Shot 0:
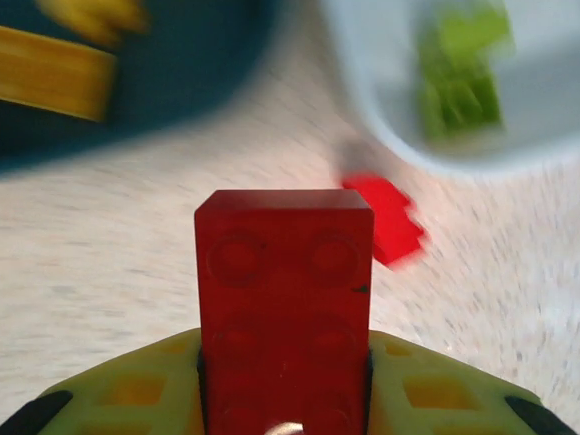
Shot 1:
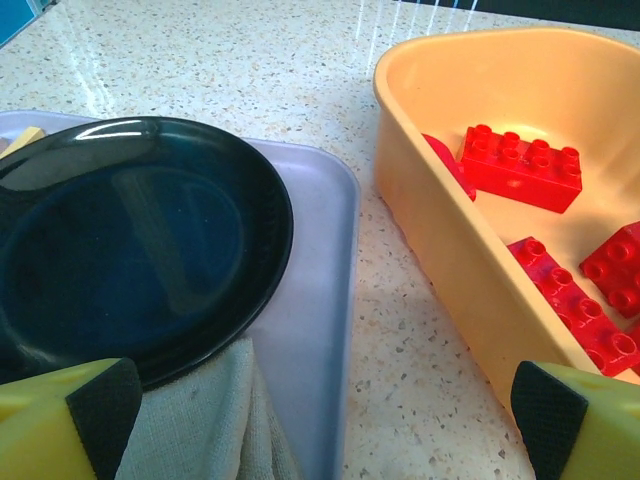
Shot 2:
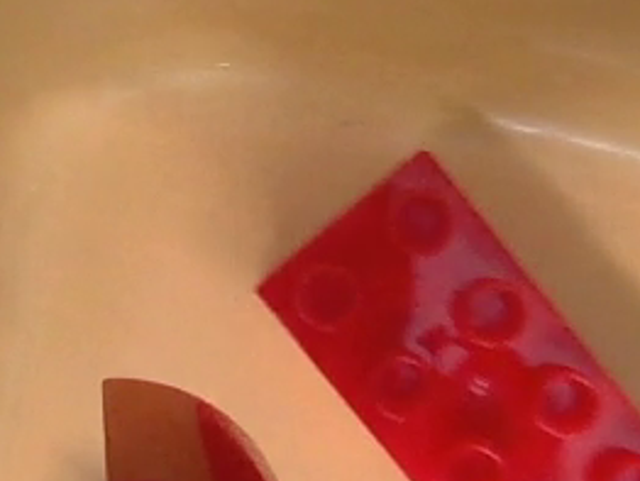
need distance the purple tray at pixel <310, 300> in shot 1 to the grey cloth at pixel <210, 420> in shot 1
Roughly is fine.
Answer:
About 7 cm.
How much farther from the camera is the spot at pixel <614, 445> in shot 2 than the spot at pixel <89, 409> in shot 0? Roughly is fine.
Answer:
8 cm.
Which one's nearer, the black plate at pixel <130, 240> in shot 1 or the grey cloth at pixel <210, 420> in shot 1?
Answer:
The grey cloth.
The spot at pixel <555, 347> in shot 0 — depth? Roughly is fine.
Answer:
About 23 cm.
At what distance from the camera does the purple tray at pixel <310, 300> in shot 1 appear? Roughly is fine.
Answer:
About 17 cm.
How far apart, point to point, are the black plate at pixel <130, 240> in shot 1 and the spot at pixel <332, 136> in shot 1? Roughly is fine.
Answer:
About 14 cm.
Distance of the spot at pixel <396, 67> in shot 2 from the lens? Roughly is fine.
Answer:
About 15 cm.
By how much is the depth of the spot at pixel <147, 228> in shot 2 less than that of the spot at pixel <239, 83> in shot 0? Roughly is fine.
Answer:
4 cm.
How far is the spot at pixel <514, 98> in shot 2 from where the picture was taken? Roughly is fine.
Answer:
About 15 cm.
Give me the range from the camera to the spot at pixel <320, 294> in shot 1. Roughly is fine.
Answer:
About 18 cm.
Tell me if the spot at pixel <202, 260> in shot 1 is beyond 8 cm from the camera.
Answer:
Yep.
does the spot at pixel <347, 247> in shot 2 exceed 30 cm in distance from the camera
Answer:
Nope.
